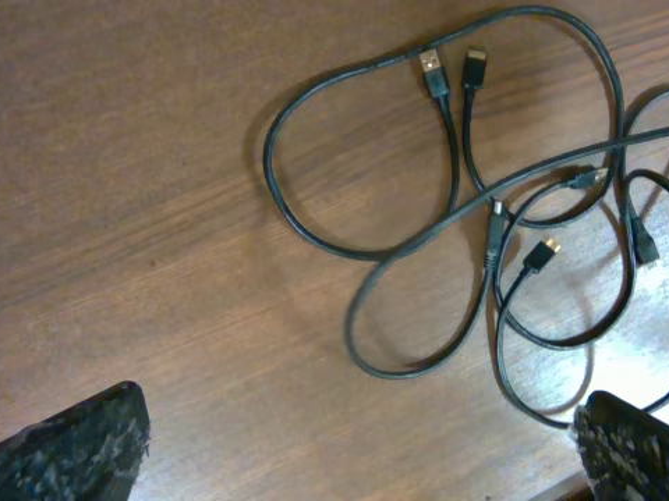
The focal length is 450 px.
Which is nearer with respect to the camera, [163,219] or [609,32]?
[163,219]

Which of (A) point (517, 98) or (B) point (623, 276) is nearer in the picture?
(A) point (517, 98)

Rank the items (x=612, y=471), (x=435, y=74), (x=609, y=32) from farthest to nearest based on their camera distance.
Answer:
(x=609, y=32), (x=435, y=74), (x=612, y=471)

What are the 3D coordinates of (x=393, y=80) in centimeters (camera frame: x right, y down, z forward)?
(4.3, -12.2, 32.2)

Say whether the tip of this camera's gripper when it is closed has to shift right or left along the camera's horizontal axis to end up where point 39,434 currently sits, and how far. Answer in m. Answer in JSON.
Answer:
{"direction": "left", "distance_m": 0.052}

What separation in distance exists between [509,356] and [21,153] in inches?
14.56

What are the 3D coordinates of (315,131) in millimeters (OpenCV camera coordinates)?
(-13, -83, 319)

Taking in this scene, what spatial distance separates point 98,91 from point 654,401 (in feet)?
1.618

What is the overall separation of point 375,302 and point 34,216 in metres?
0.233

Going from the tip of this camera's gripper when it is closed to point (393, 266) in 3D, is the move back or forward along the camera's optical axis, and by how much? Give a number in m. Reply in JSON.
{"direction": "forward", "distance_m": 0.238}

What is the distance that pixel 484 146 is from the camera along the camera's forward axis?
0.332 meters

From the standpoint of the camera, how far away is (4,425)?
0.314 meters

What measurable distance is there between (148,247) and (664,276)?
406 millimetres

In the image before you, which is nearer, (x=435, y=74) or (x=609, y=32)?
(x=435, y=74)

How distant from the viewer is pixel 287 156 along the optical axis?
319mm

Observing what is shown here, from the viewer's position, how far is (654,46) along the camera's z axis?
340mm

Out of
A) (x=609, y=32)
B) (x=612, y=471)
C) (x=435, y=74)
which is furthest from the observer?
(x=609, y=32)

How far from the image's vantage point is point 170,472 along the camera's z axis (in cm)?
32.8

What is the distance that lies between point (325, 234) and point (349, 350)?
0.087 meters

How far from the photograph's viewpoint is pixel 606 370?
35.9cm

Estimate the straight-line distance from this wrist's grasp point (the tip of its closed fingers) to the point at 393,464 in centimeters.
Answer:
28.6

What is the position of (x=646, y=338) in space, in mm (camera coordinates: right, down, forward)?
(265, 75, 361)

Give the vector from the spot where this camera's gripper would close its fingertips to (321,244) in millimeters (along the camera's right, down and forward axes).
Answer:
(-16, -38, 228)

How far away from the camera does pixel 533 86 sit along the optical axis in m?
0.332

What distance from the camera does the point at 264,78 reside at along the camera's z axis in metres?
0.313

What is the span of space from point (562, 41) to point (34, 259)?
40.5cm

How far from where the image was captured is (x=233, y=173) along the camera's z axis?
31.6 centimetres
